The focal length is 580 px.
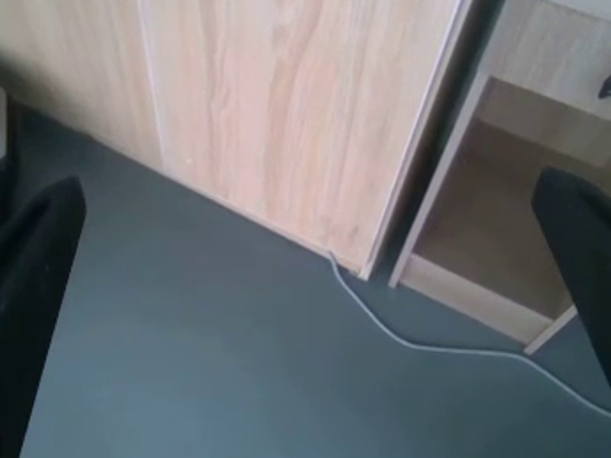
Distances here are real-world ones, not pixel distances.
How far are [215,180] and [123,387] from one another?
417mm

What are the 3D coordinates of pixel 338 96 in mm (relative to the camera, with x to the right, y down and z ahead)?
(44, -183, 827)

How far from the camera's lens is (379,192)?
94.5cm

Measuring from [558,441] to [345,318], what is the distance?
16.69 inches

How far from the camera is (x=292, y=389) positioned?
1085 mm

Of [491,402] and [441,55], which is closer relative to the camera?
[441,55]

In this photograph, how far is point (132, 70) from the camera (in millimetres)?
981

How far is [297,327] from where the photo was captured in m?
1.154

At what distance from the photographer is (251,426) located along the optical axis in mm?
1039

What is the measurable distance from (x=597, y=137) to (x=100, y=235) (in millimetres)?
1000

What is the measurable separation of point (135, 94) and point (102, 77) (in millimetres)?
75

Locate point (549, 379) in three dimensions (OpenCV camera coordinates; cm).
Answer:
(45.0, 27.9, 115.4)

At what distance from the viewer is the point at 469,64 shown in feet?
2.612

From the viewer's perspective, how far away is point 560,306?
1070 millimetres

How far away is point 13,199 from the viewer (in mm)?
1132

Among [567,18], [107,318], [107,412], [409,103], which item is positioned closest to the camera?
[567,18]

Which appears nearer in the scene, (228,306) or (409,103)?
(409,103)

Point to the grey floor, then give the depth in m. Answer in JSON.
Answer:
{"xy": [215, 366], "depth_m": 1.091}
